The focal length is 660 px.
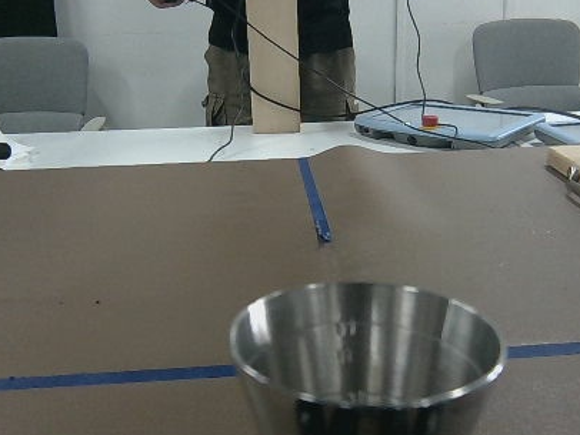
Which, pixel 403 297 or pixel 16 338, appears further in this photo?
pixel 16 338

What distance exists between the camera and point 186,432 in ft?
0.922

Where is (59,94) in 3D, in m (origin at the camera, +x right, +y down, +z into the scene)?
(-0.768, -0.410, 2.227)

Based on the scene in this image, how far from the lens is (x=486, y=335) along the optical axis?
0.753ft

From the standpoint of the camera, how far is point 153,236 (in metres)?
0.499

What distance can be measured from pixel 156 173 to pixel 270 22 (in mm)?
664

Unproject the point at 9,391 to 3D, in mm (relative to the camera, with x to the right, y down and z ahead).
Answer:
(-131, 81, 314)

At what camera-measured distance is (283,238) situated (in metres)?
0.484

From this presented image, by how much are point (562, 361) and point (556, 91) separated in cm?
234.2

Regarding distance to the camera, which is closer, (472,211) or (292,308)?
(292,308)

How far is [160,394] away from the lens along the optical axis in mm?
307

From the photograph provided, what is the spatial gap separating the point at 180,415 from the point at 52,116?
6.917 ft

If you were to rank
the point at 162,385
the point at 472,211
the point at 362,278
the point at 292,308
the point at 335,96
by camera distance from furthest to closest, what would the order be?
the point at 335,96
the point at 472,211
the point at 362,278
the point at 162,385
the point at 292,308

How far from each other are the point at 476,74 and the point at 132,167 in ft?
6.560

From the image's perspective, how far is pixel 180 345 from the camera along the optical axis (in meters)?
0.348

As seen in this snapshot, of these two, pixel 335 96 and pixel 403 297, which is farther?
pixel 335 96

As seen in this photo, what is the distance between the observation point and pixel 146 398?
30.5 cm

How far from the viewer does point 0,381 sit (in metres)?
0.322

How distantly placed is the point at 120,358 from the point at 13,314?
9.0cm

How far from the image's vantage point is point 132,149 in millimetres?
1211

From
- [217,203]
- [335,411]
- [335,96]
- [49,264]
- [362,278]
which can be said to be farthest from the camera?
[335,96]

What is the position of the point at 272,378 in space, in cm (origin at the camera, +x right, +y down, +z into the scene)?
(-0.6, 5.5, 22.5)

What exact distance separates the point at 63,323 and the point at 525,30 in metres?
2.362
